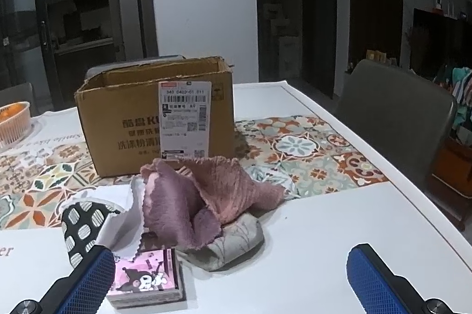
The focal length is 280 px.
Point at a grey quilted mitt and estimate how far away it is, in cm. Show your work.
Position in the image: (235, 247)
Edges: (192, 263), (259, 225)
Size in the image = √((259 − 192)² + (263 − 225)²) = 77 px
Physical size ≈ 8.2 cm
Depth = focal length × physical size / size in the image = 280 × 8.2 / 77 = 29.8 cm
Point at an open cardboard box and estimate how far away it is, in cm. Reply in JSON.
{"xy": [152, 128], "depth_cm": 40.2}
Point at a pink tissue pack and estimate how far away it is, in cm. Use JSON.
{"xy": [145, 282], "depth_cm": 23.4}
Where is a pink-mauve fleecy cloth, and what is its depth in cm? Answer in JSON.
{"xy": [198, 201], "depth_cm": 31.2}
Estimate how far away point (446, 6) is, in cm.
214.4
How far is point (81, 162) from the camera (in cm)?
48.8
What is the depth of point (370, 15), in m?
2.21
